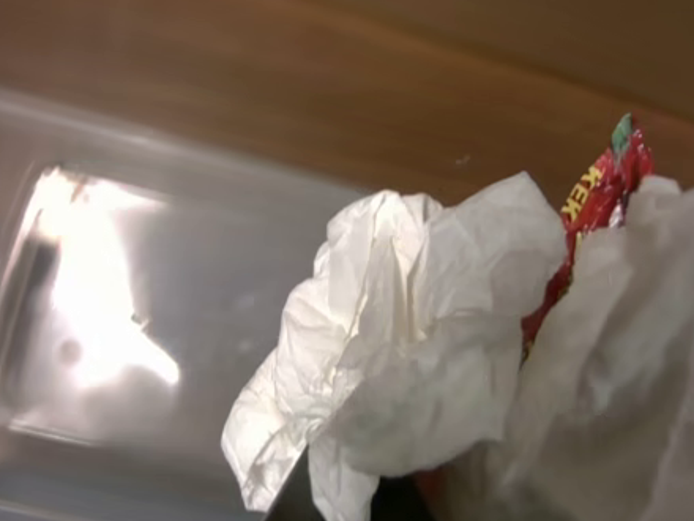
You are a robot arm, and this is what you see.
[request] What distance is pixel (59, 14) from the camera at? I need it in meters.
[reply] Approx. 0.331 meters.
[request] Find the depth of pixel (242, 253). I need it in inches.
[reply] Approx. 12.9 inches.
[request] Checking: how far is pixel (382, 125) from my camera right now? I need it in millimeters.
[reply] Approx. 349 millimeters.
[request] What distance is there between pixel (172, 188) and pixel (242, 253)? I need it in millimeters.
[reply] Approx. 60 millimeters.
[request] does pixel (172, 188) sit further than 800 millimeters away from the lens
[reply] No.
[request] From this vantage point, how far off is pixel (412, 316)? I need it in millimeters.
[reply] Approx. 90 millimeters.
